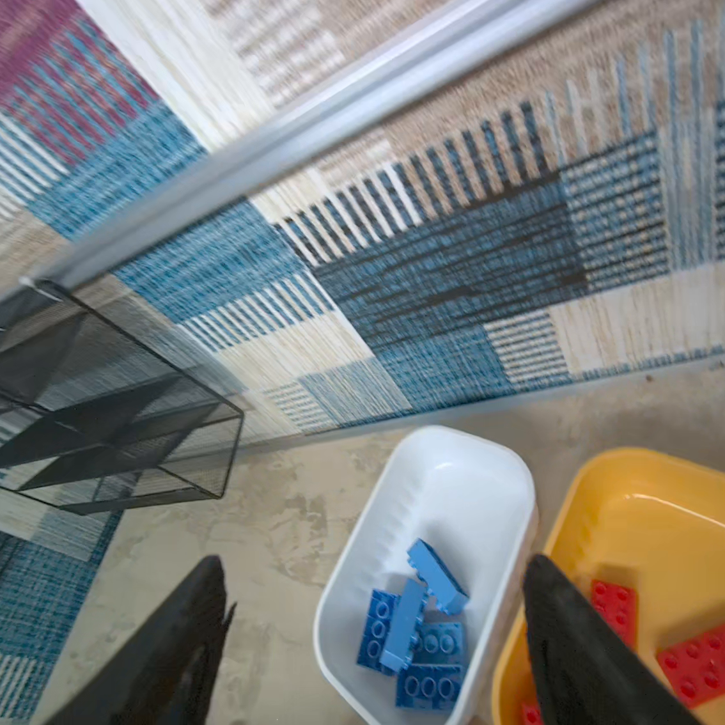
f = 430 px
Where along the depth axis is the red lego seen at (716, 662), counting from the camera?
1. 19.2 centimeters
2. 12.2 centimeters
3. 30.2 centimeters
4. 47.4 centimeters
Answer: 3
Please state the horizontal and vertical adjustment that aligns the gripper's axis with the red lego seen at (716, 662).
1. 24.2 centimeters to the right, 23.9 centimeters up
2. 24.2 centimeters to the left, 23.9 centimeters down
3. 24.2 centimeters to the right, 23.9 centimeters down
4. 24.2 centimeters to the left, 23.9 centimeters up
Answer: 3
Identify whether the white container seen at (452, 497) is left or right of the gripper in the image.
1. left
2. right
Answer: 2
Where is the yellow-orange container seen at (665, 526) left-right relative to the gripper fingers, and how far?
1. 25.6 centimeters to the left
2. 25.6 centimeters to the right
Answer: 2
Does the TCP fall short of the yellow-orange container seen at (665, 526) after 10 centimeters along its heading?
1. No
2. Yes
Answer: 2
